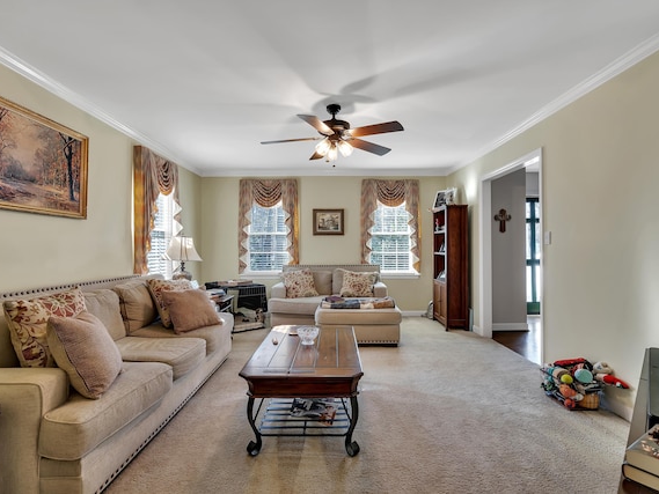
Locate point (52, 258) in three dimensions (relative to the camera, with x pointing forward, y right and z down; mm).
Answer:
(2958, -2260, 95)

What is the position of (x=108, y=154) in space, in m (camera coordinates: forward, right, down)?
(3.69, -2.26, -0.95)

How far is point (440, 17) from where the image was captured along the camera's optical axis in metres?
2.01

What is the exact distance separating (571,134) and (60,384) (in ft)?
13.3

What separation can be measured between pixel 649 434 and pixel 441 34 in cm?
219

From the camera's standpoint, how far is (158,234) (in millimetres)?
4899

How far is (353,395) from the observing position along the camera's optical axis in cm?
216

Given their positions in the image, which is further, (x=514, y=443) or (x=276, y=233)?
(x=276, y=233)

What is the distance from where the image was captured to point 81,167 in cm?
326

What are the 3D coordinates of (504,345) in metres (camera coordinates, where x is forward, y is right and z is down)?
(4.57, 2.26, 1.27)

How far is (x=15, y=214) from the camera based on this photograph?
104 inches

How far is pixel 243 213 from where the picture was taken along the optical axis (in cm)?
627

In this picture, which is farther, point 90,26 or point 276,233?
point 276,233

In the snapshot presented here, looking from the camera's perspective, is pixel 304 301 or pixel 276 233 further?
pixel 276 233

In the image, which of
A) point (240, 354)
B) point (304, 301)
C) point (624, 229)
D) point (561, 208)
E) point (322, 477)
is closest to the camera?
point (322, 477)

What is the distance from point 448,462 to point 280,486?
98 centimetres

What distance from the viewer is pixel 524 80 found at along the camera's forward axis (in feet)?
9.19

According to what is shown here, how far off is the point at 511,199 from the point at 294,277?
138 inches

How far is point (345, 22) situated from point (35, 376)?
8.22 feet

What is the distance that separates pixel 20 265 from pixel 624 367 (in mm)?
4487

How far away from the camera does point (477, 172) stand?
5145mm

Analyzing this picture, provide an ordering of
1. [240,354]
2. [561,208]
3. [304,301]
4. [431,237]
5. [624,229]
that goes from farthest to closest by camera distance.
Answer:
[431,237] > [304,301] > [240,354] > [561,208] > [624,229]

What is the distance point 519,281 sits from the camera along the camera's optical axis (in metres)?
5.39
